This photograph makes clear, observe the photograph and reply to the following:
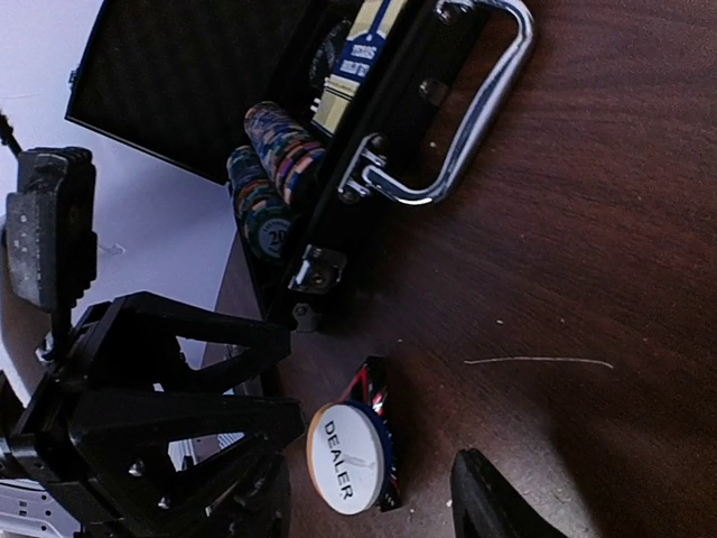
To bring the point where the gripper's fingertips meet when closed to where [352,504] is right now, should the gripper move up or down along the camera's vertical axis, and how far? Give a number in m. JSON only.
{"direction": "down", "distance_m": 0.040}

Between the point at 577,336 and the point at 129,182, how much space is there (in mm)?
468

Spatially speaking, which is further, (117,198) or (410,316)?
(117,198)

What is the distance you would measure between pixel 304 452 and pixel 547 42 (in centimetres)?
24.4

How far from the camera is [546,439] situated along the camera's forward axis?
98mm

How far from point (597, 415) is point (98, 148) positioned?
19.57 inches

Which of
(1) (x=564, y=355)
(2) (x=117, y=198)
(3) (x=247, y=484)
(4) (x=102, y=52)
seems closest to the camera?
(3) (x=247, y=484)

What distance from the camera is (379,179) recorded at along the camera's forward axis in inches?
6.26

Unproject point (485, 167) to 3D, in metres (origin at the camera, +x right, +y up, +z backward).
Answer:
(0.048, 0.039, -0.142)

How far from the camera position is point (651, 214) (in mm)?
86

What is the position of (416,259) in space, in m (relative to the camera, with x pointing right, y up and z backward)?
(0.023, 0.003, -0.165)

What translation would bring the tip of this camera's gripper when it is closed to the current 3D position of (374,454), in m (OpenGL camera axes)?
(0.002, -0.015, -0.038)

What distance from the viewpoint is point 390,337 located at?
0.168 metres

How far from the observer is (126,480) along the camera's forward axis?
9.8cm

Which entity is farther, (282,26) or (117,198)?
(117,198)

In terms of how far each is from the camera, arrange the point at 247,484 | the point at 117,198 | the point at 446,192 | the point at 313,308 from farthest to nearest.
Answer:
1. the point at 117,198
2. the point at 313,308
3. the point at 446,192
4. the point at 247,484

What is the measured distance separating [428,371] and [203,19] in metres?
0.357

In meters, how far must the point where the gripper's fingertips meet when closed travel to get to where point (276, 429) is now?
0.046

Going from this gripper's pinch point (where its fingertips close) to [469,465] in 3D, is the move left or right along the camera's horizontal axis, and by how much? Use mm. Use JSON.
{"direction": "right", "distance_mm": 24}

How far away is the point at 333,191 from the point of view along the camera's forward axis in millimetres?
172

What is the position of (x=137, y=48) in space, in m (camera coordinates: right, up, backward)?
(-0.224, 0.215, -0.288)

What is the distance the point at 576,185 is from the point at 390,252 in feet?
0.306

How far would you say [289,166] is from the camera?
0.198 meters

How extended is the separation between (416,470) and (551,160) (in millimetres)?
127

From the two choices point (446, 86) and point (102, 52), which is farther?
point (102, 52)

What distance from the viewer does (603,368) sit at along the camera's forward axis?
0.296 ft

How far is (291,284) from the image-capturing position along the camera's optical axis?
7.38 inches
